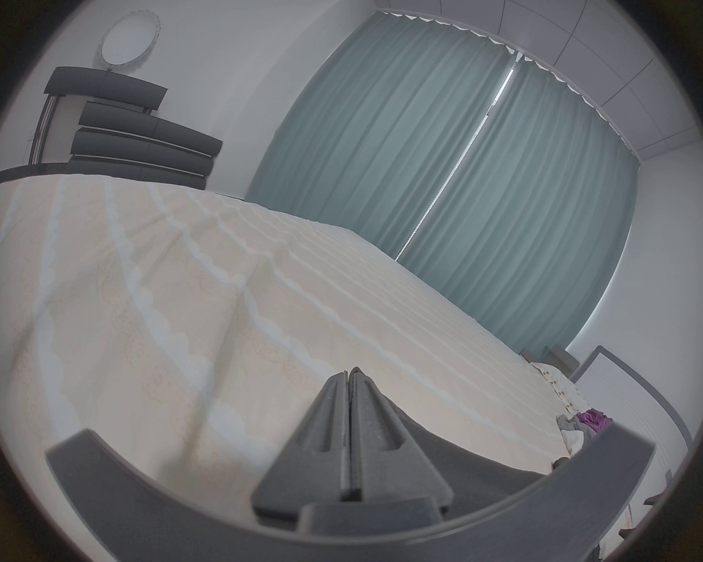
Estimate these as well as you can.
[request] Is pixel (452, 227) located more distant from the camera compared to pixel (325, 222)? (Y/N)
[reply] N
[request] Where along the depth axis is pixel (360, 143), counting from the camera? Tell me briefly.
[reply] 1329 millimetres from the camera.
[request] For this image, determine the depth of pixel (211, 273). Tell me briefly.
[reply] Looks like 155 millimetres.
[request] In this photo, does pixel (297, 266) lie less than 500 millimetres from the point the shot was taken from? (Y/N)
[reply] Y
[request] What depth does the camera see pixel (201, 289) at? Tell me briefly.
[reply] Depth: 132 millimetres.
